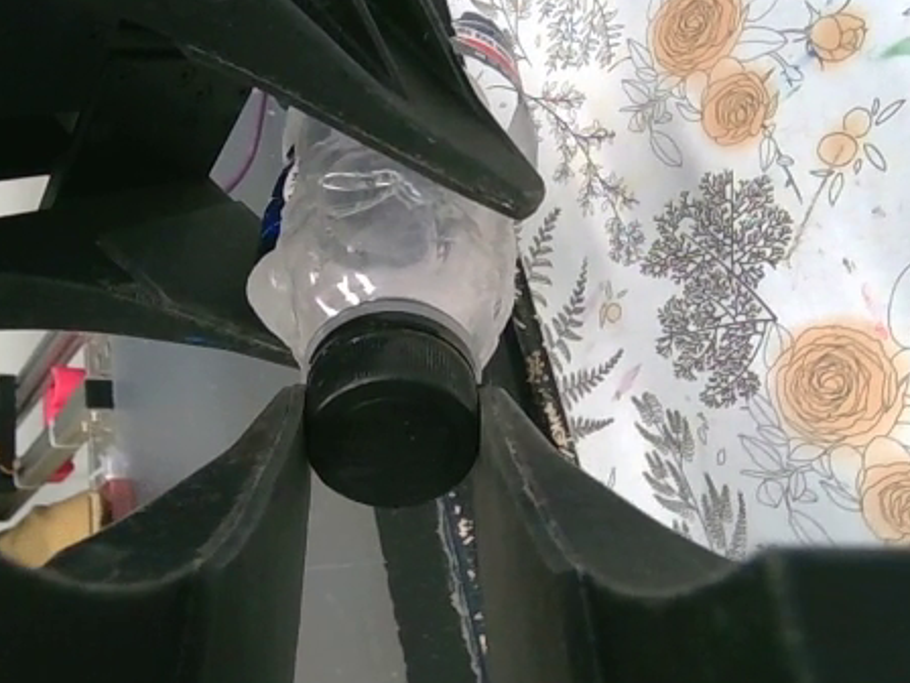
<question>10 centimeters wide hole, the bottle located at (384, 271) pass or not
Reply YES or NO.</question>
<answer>YES</answer>
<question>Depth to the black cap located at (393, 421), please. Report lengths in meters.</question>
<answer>approximately 0.127 meters</answer>
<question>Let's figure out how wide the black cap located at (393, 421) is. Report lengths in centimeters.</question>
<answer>approximately 2.8 centimeters</answer>
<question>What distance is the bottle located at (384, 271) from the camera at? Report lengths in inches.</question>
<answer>approximately 5.8 inches</answer>
